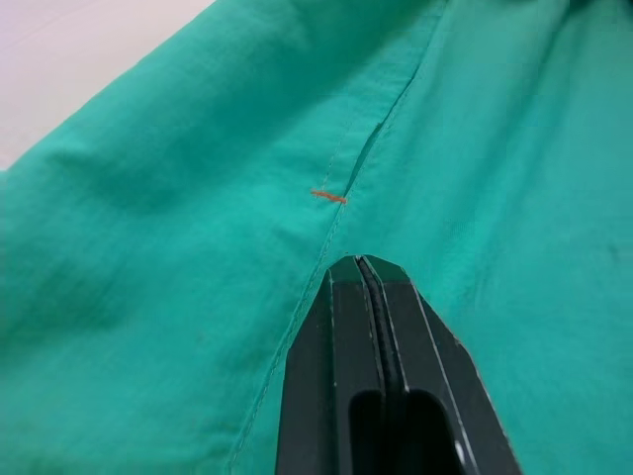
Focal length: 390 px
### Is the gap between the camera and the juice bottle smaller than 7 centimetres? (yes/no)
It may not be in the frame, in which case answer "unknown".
unknown

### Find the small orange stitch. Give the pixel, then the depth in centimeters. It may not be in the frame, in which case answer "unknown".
(329,197), 10.3 centimetres

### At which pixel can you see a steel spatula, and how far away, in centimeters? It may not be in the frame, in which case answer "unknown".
unknown

